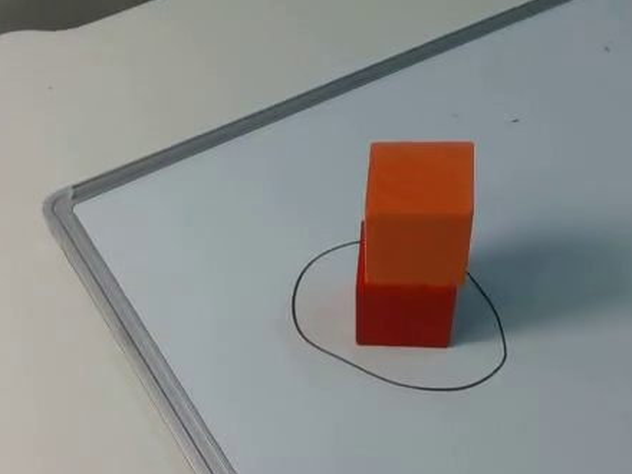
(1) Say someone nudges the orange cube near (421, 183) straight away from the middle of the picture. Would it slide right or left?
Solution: right
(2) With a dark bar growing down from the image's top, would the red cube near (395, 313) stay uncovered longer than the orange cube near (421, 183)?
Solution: yes
